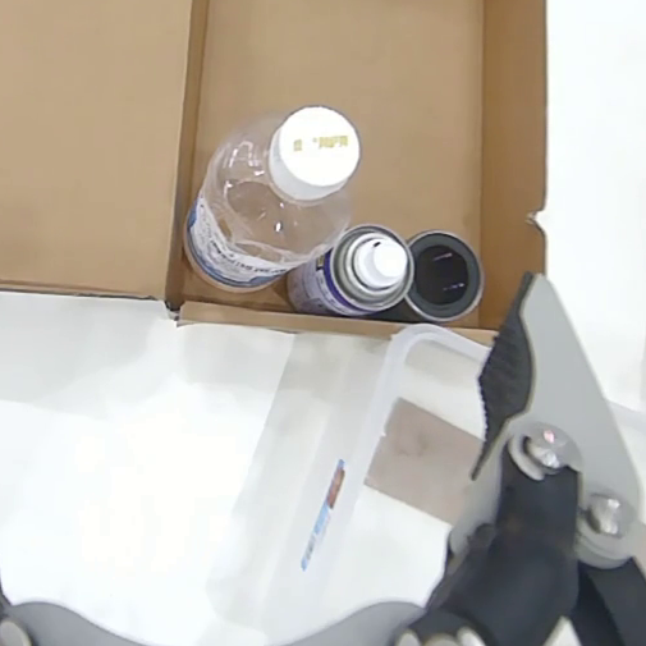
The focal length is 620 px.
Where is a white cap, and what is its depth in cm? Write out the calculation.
Position in the image: (310, 157)
Endpoints: (314, 106), (314, 200)
Size in the image = 200 - 106 = 94 px
Actual size ≈ 3.4 cm
Depth = focal length × actual size / size in the image = 620 × 3.4 / 94 = 22.4 cm
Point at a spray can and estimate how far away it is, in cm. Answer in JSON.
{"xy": [361, 275], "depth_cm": 29.5}
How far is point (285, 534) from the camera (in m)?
0.38
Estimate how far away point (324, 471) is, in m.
0.38
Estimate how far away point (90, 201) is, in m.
0.32
